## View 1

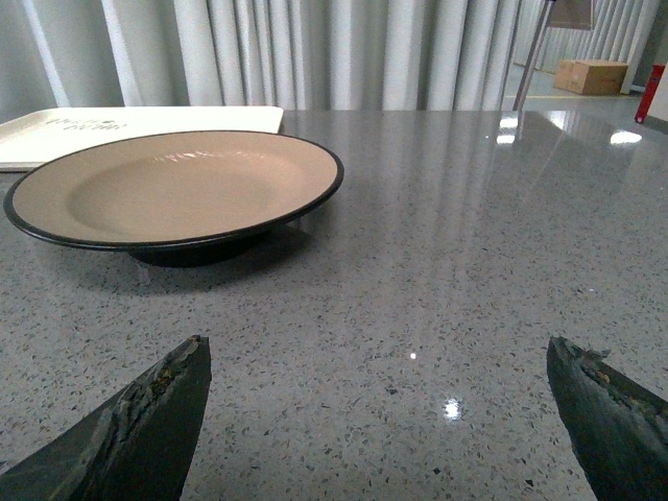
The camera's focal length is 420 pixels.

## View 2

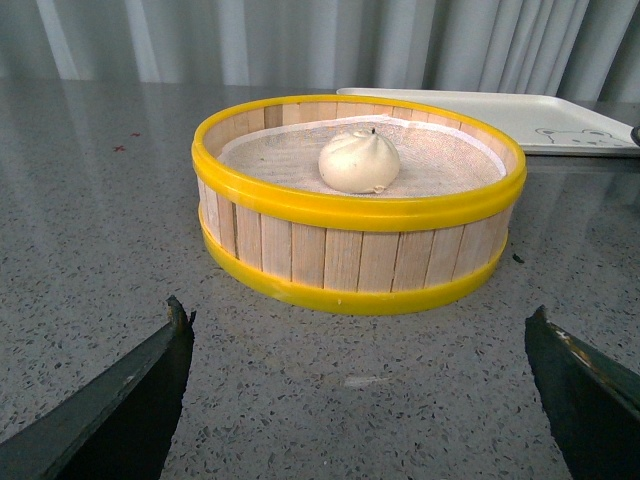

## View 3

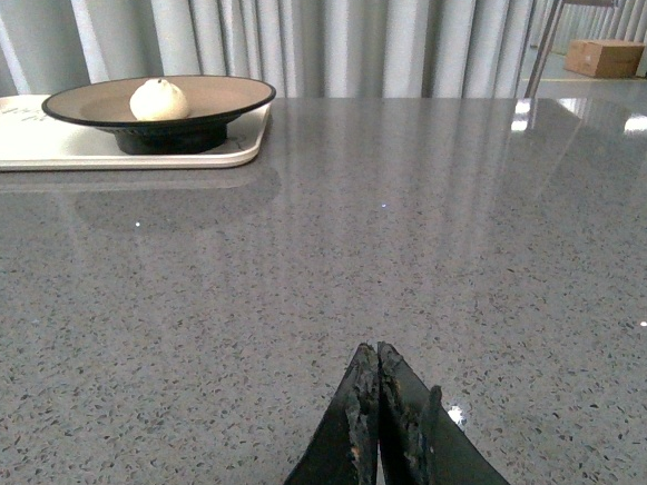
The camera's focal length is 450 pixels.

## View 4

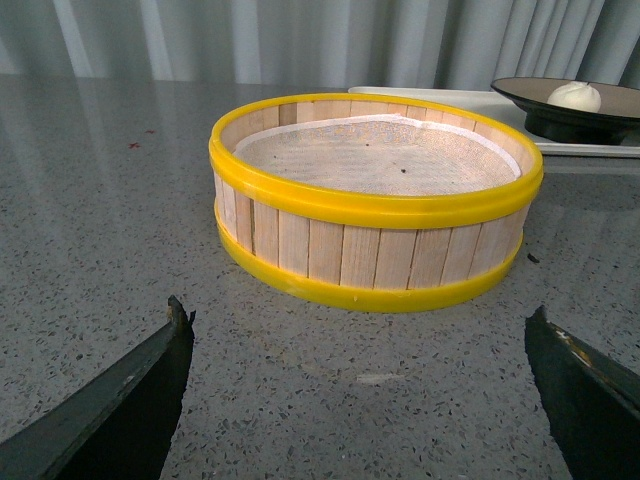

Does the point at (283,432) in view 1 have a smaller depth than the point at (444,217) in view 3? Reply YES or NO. YES
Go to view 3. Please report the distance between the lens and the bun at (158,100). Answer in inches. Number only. 17.4
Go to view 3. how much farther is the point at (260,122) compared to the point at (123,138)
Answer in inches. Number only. 3.7
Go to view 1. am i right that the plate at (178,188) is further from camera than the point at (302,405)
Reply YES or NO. YES
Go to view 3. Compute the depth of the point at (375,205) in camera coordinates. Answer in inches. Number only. 13.8
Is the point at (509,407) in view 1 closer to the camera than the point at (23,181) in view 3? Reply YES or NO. YES
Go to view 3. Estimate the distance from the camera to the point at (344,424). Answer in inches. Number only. 2.8
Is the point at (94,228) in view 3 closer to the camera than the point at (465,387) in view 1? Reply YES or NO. NO
